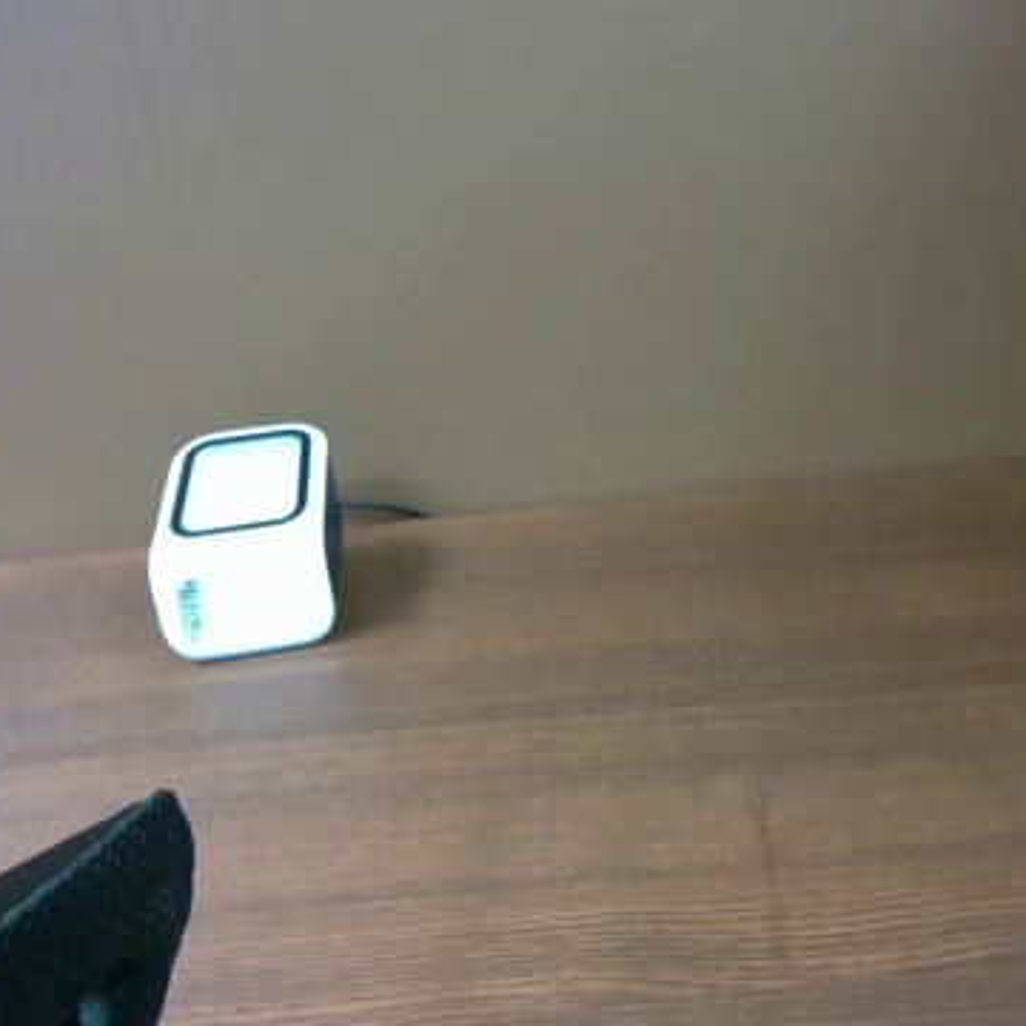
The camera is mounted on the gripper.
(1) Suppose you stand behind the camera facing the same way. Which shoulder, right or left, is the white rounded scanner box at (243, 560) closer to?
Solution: left
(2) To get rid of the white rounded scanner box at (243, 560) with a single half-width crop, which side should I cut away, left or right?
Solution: left
